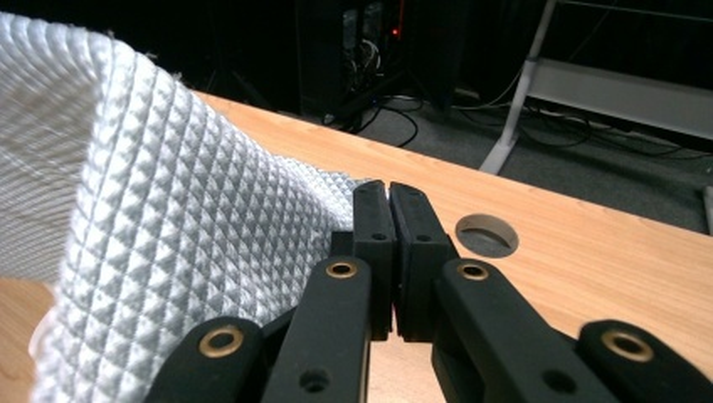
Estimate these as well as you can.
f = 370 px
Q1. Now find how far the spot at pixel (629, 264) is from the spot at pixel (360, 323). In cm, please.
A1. 29.8 centimetres.

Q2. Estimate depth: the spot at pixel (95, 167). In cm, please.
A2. 6.6 centimetres.

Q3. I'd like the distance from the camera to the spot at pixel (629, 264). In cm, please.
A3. 27.2 centimetres.

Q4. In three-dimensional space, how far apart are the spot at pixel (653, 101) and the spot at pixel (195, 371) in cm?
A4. 157.4 centimetres.

